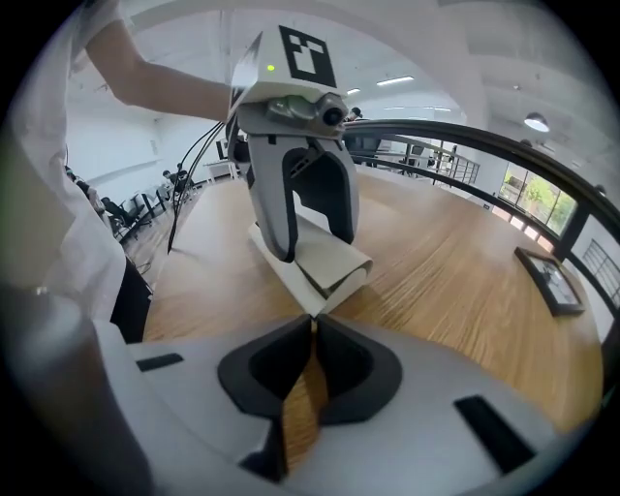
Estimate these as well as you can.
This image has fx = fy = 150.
> What's the distance from my viewpoint to the case seen at x=325, y=263 in cm? No need to be exact.
12
> For the log: distance between the case seen at x=325, y=263 and point x=380, y=343 in cm? No need to be exact.
7
> Which of point x=380, y=343 and point x=302, y=162 is at the front, depth-wise?
point x=380, y=343
> distance camera point x=294, y=299
I need it in cm. No need to be exact.
13
